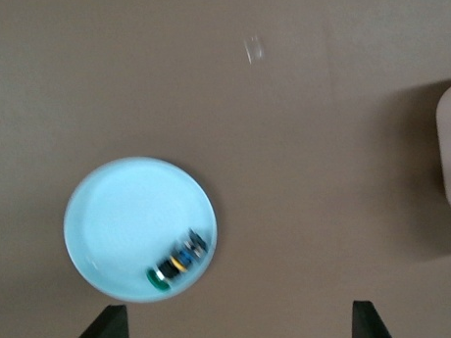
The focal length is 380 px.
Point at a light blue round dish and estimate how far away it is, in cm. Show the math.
Location: (138, 206)
Edge pixels: (64, 229), (216, 229)
Size in pixels = 216 - 64 = 152 px
Physical size ~ 18.8 cm
Depth = focal length * physical size / size in pixels = 380 * 18.8 / 152 = 47.0 cm
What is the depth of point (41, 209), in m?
0.47
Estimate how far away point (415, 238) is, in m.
0.56
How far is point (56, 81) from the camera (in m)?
0.46
